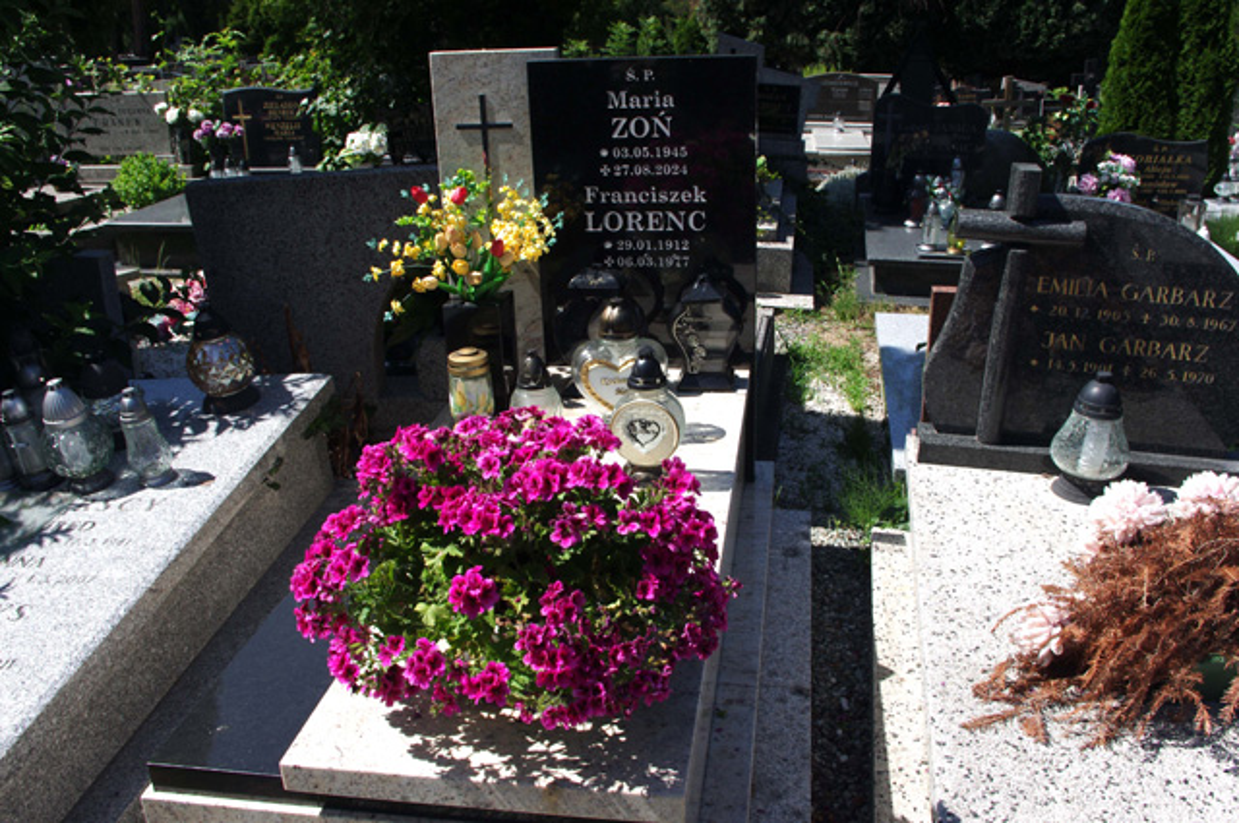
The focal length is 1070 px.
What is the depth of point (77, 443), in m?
1.931
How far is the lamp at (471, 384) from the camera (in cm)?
282.8
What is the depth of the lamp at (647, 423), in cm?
228.6
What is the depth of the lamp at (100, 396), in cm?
229.1
